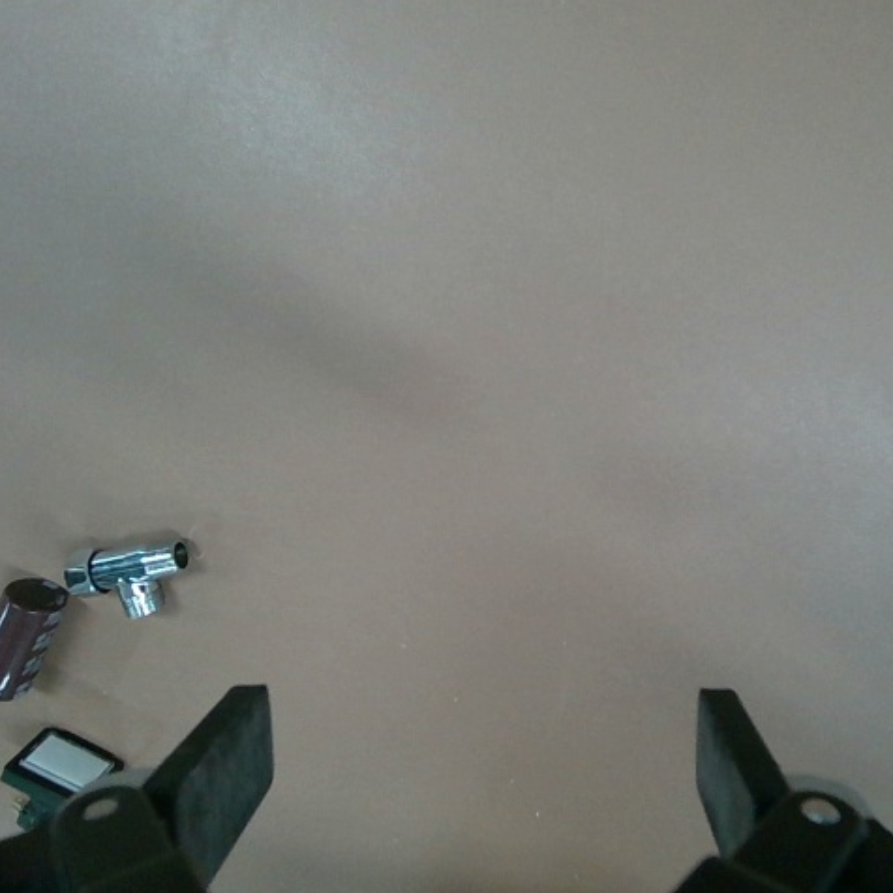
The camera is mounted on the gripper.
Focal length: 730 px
Compared with the jaws, is the metal fitting on the left or the right? -> left
How far is the metal fitting in front of your fingers, counting only the direction they point? -> approx. 20.9 centimetres
